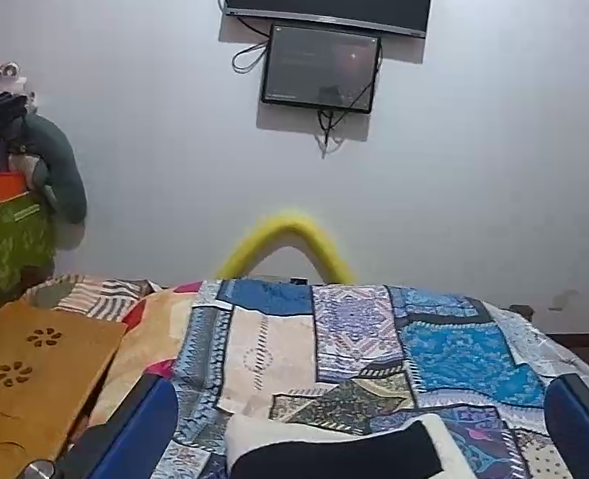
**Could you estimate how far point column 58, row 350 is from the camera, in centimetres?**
76 centimetres.

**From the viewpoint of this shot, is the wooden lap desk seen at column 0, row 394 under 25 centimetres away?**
No.

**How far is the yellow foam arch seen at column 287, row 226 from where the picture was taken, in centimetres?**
168 centimetres.

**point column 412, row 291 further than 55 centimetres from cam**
Yes.

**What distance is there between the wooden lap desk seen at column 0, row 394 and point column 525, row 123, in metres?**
1.90 metres.

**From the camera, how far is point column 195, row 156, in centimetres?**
164 centimetres.

